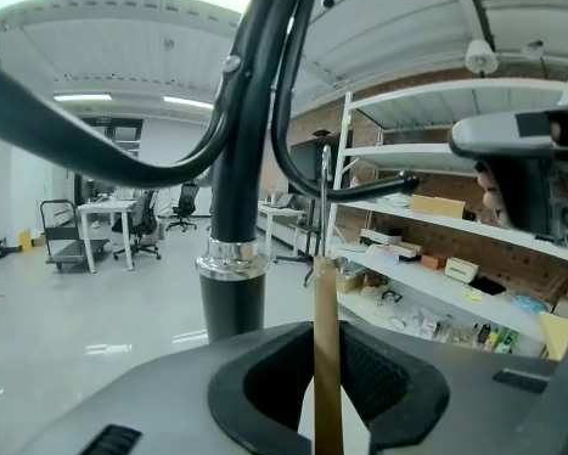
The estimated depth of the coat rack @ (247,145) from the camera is 97 mm.
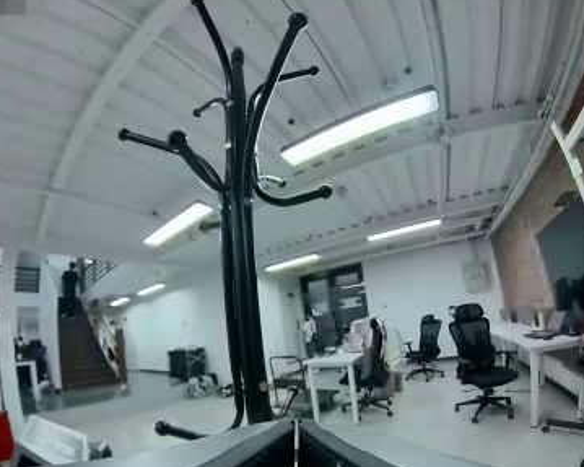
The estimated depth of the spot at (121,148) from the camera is 2063 mm.
